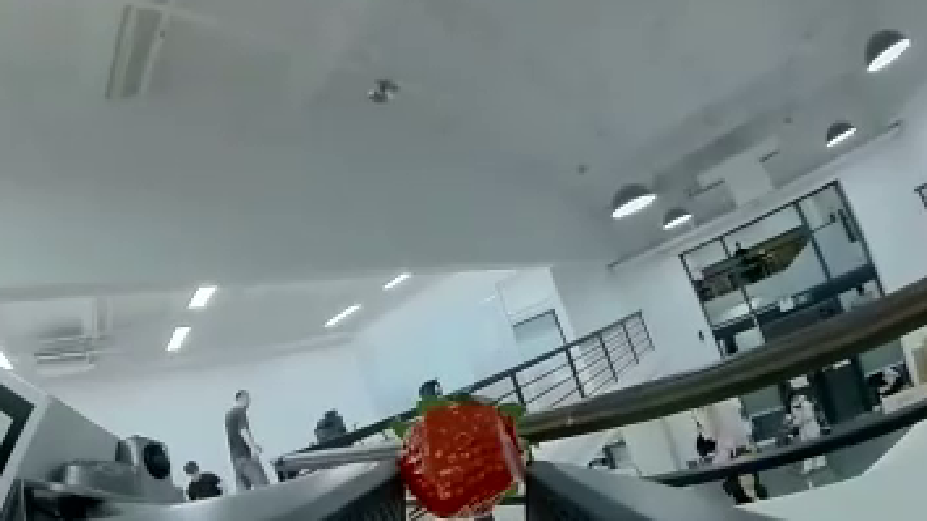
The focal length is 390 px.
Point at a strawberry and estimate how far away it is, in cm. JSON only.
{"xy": [459, 451], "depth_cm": 9.4}
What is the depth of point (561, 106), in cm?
421.1
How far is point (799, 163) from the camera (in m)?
5.462
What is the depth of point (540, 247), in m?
5.092
